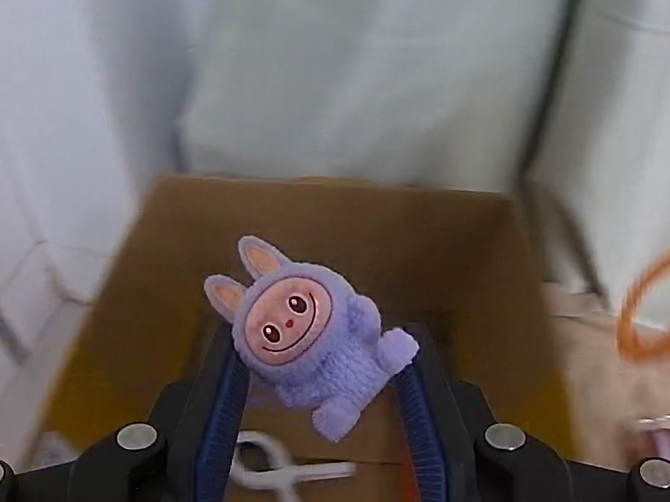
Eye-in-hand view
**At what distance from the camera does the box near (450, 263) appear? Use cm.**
approx. 37.9 cm

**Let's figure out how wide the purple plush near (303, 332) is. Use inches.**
approx. 1.3 in

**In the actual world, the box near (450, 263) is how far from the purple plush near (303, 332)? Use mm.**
approx. 297 mm

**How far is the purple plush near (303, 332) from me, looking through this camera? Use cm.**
approx. 10.0 cm

